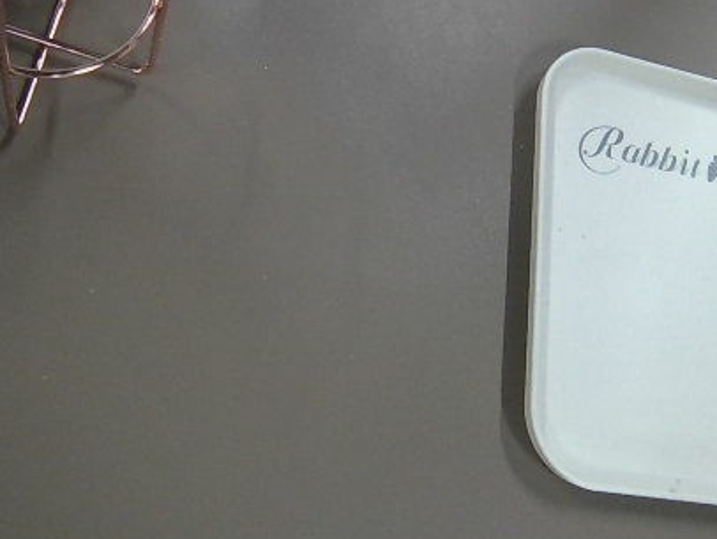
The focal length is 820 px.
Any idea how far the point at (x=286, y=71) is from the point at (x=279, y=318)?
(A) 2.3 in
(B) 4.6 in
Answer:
B
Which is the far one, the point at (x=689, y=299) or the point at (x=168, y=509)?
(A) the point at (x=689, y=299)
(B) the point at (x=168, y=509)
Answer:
A
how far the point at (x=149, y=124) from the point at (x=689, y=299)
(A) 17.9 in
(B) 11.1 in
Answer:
B
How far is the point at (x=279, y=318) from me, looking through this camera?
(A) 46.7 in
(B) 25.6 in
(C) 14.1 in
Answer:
C
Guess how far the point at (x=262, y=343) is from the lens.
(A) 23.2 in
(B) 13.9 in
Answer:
B
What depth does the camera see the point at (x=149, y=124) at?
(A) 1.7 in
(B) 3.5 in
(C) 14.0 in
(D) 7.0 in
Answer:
C
